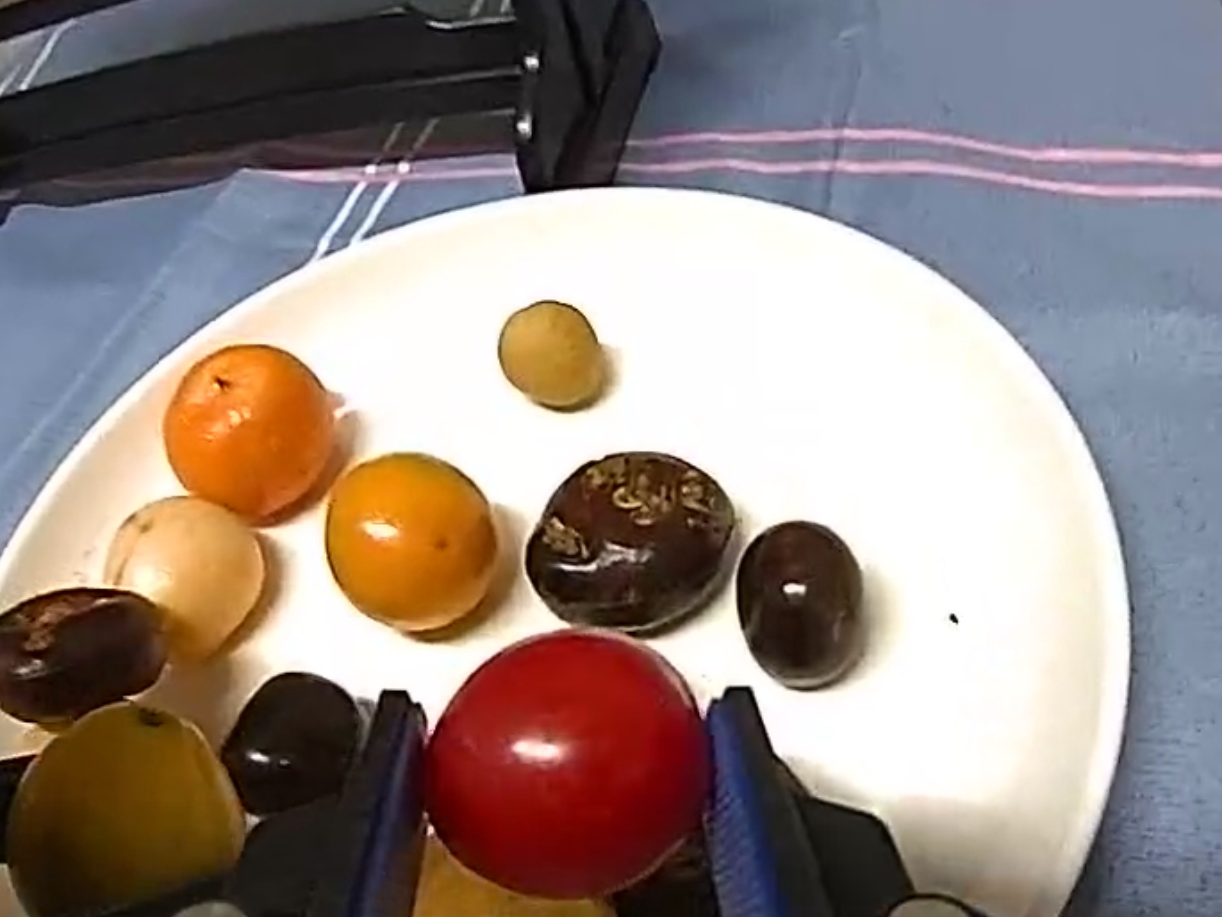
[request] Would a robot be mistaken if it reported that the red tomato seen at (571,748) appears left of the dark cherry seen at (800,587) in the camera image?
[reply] No.
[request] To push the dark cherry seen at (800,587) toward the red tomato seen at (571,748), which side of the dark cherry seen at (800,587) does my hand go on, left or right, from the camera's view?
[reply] Right.
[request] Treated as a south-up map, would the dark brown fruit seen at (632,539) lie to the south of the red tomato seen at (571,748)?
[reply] Yes.
